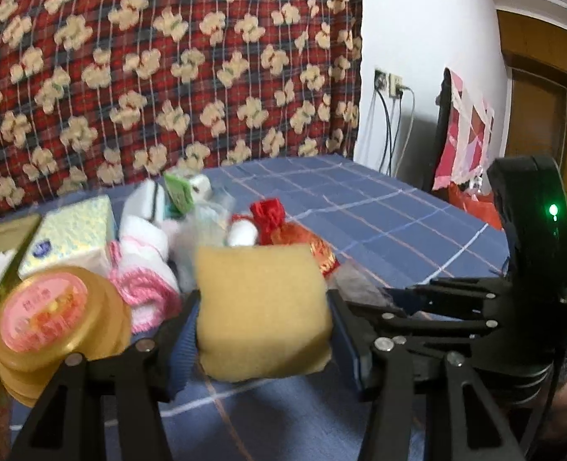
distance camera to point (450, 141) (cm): 76.6
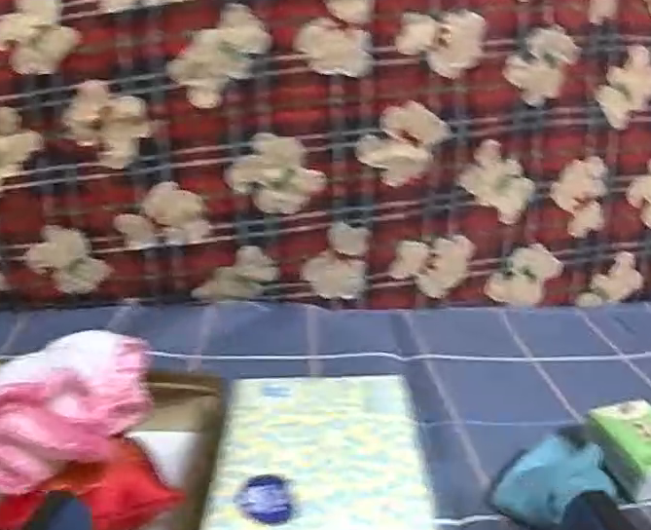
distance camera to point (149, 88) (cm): 44.8
